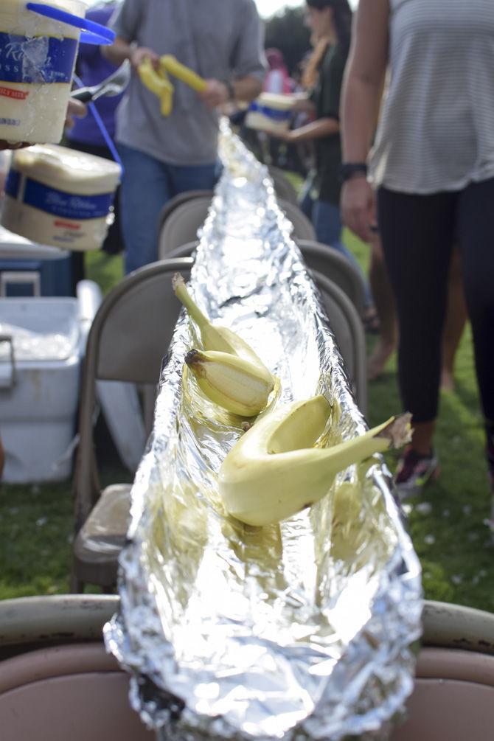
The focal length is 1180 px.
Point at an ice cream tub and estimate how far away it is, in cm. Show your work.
Location: (270, 113)
Edge pixels: (245, 122), (294, 102)
Size in pixels = sqrt((294 - 245)^2 + (122 - 102)^2) = 53 px
True size ≈ 19.8 cm
Depth = focal length * true size / size in pixels = 1180 * 19.8 / 53 = 440.8 cm
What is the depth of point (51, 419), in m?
2.393
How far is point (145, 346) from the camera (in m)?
1.773
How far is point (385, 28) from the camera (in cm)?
204.6
